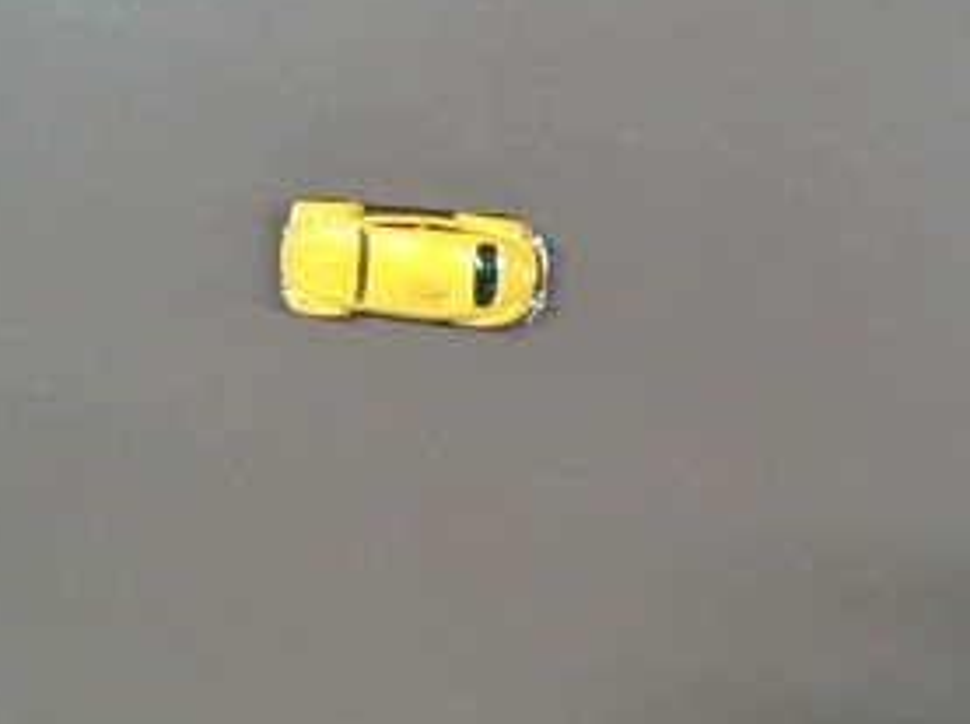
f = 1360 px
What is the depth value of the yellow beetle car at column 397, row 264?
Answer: about 53.6 cm
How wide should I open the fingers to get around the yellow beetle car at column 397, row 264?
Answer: about 4.4 cm
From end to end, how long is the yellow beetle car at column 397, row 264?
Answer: about 10.6 cm
